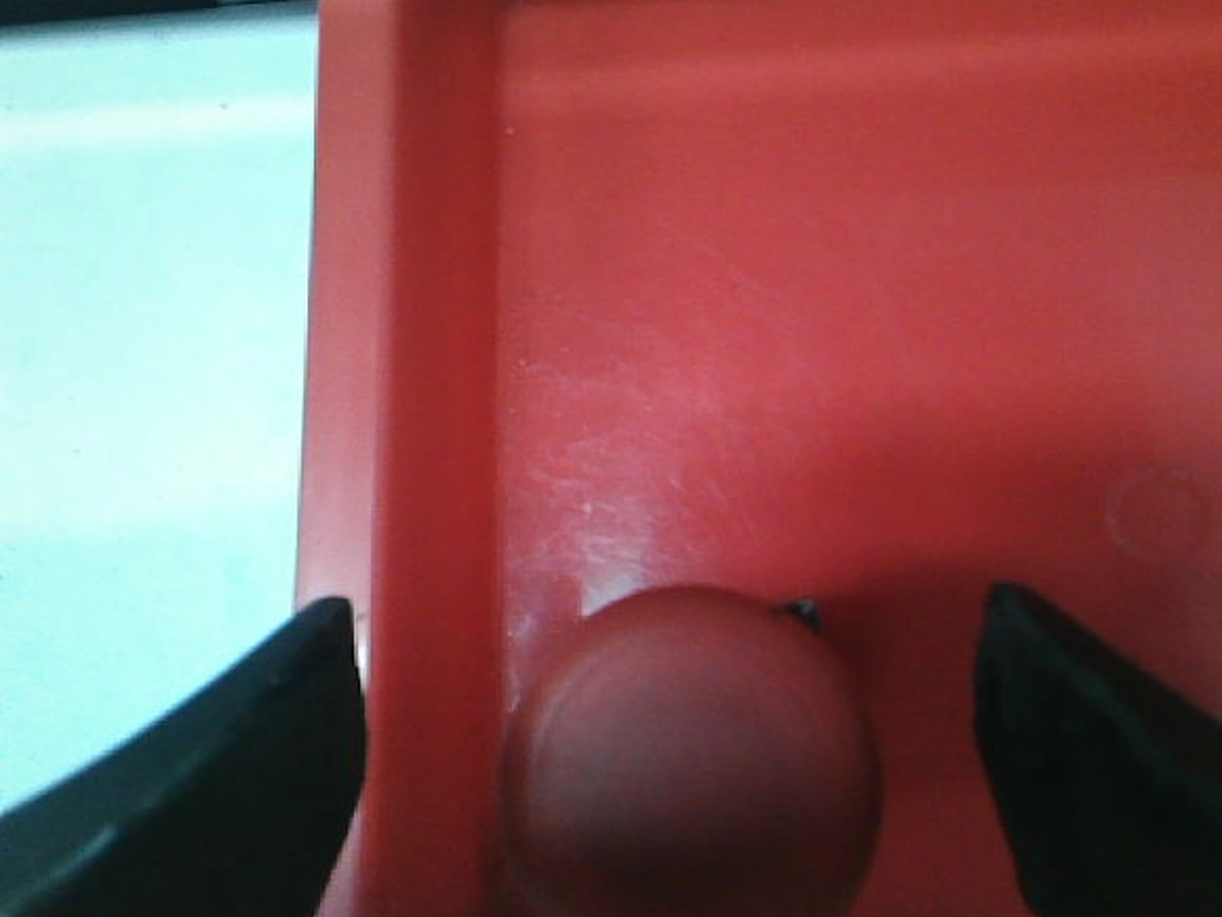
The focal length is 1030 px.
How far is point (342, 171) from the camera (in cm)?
16.8
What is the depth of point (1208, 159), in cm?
18.9
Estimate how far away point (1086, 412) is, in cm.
18.2
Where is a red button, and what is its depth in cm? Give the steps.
Position in the image: (692, 749)
Edge pixels: (506, 753), (877, 753)
Span in pixels = 877 − 506 = 371 px
True span ≈ 3.7 cm
Depth = focal length × true span ÷ span in pixels = 1030 × 3.7 ÷ 371 = 10.3 cm
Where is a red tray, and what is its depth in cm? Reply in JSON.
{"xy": [883, 287], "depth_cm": 18.9}
